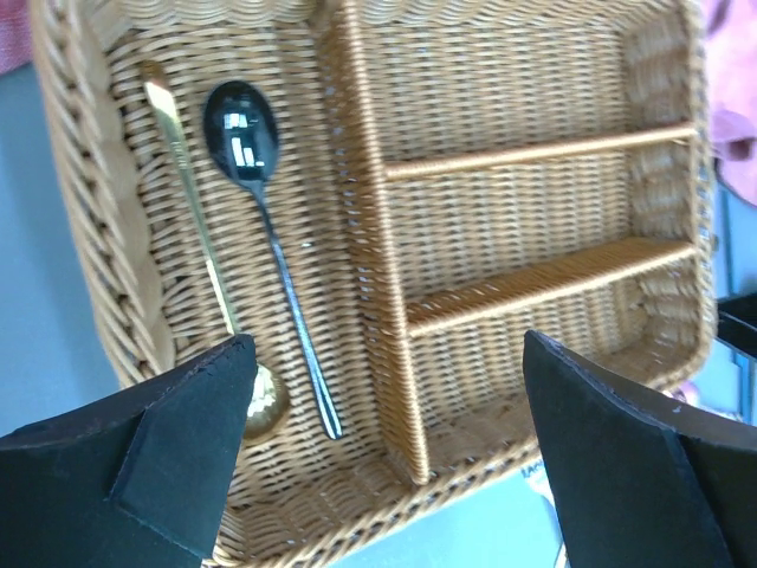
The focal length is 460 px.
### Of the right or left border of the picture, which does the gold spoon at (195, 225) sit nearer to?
left

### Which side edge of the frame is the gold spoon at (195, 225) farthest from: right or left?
right

